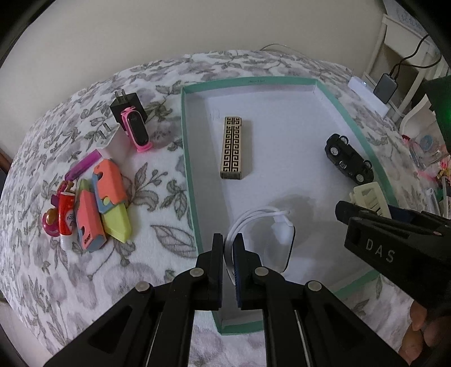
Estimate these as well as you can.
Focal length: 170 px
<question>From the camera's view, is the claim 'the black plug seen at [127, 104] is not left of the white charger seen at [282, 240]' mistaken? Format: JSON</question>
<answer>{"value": "yes"}</answer>
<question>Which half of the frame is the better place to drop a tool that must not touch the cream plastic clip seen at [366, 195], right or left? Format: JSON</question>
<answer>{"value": "left"}</answer>
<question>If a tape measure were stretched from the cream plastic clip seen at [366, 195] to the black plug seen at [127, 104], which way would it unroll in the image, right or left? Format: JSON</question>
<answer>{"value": "left"}</answer>
